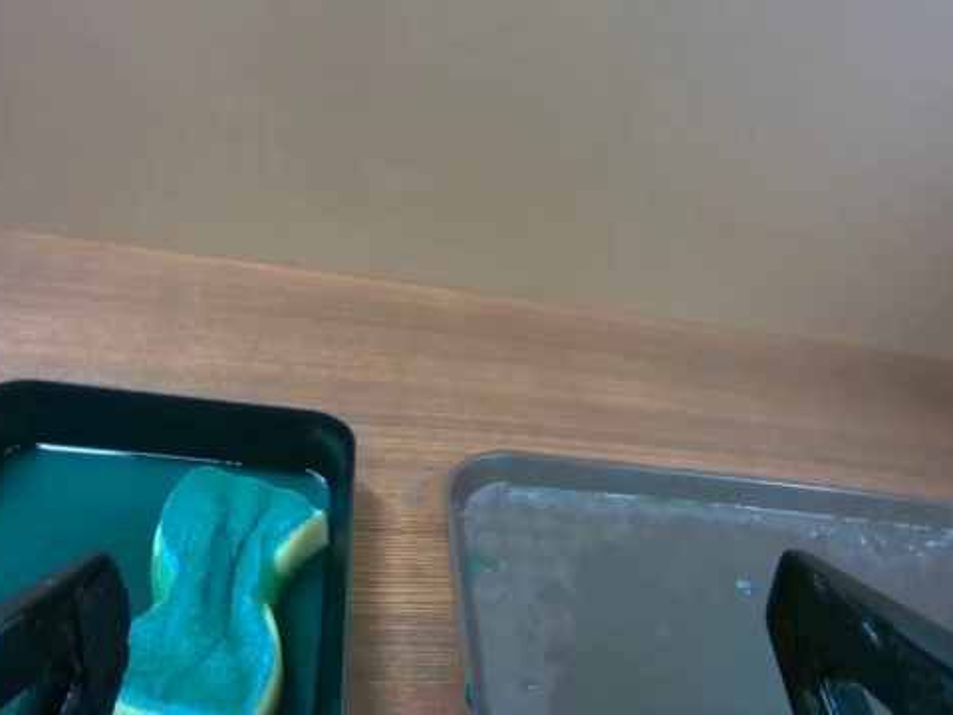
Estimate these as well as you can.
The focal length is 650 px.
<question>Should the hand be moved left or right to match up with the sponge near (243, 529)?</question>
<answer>left</answer>
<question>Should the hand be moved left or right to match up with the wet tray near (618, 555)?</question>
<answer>right</answer>
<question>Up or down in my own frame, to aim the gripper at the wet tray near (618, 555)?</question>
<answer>down</answer>
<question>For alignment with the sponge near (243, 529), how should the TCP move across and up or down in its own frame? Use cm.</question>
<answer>left by 8.8 cm, down by 11.5 cm</answer>
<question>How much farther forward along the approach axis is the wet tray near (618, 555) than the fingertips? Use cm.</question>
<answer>19.9 cm</answer>
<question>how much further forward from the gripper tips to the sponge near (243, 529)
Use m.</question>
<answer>0.145 m</answer>
